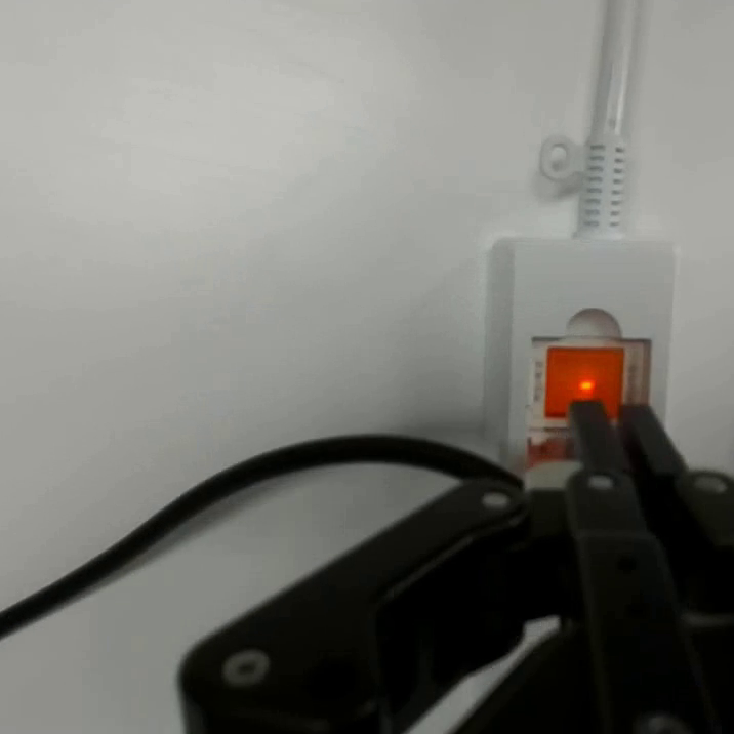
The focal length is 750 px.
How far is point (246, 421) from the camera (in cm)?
23.7
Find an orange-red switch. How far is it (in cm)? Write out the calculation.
Pixel: (582, 378)
Opposite edges: (547, 382), (623, 383)
Size in pixels = √((623 - 547)² + (383 - 382)²) = 76 px
Actual size ≈ 2.2 cm
Depth = focal length × actual size / size in pixels = 750 × 2.2 / 76 = 21.7 cm
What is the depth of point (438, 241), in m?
0.235
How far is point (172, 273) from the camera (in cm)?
23.0
